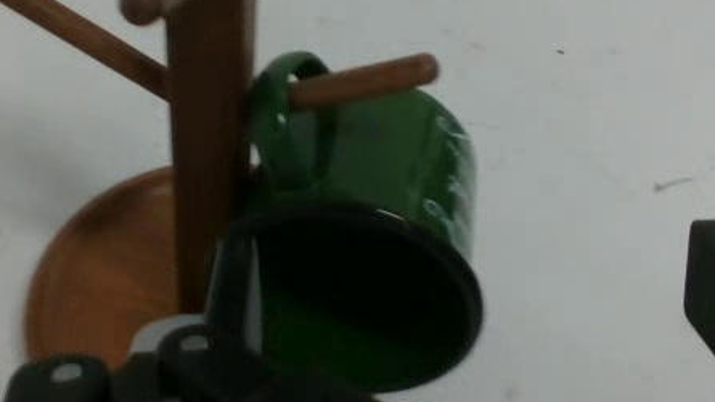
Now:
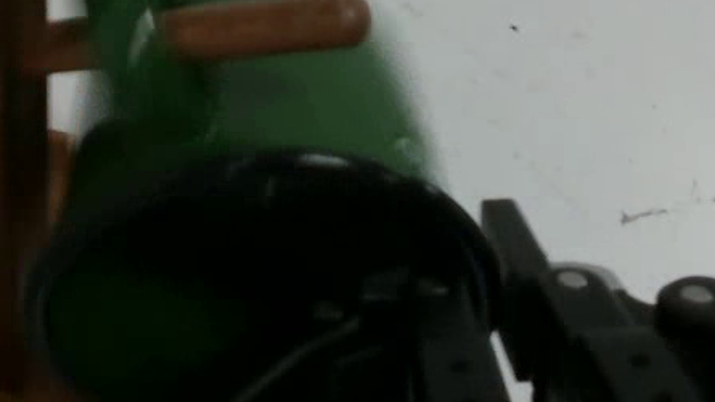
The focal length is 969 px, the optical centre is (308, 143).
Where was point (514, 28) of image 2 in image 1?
[561, 52]
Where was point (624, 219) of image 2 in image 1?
[657, 188]
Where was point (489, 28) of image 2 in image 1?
[539, 53]
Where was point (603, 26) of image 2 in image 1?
[632, 41]
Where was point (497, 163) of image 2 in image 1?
[553, 156]
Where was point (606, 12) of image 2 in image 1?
[634, 29]
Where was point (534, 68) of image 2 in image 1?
[577, 80]
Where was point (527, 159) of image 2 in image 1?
[576, 151]
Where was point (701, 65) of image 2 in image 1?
out of view
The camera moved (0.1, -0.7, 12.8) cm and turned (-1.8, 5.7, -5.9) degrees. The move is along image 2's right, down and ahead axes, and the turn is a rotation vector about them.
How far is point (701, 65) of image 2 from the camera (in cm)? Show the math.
In image 1: out of view, so can't triangulate
Depth by eye ≈ 42.5 cm
